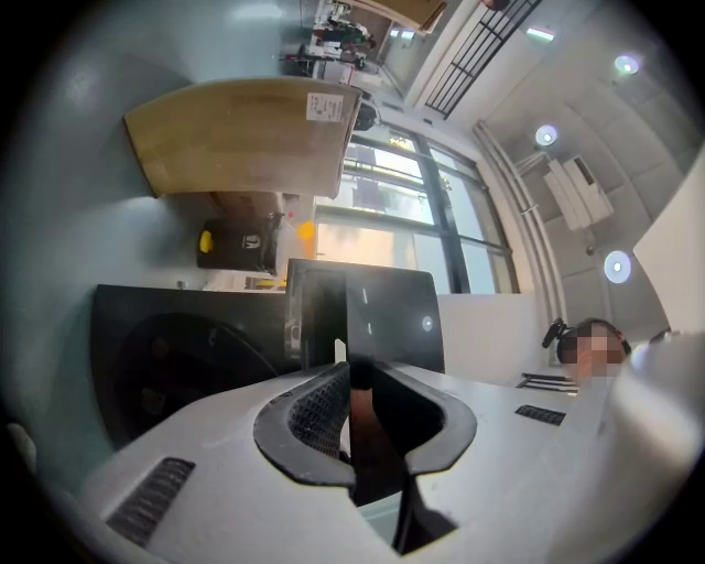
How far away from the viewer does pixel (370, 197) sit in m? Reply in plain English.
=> The range from the camera to pixel (370, 197) is 2.03 metres.
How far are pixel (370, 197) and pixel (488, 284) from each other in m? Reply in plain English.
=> The Euclidean distance from pixel (370, 197) to pixel (488, 284) measures 2.33 metres.
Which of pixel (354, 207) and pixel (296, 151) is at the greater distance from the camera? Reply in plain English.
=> From the camera's viewpoint, the farther of pixel (354, 207) and pixel (296, 151) is pixel (354, 207).
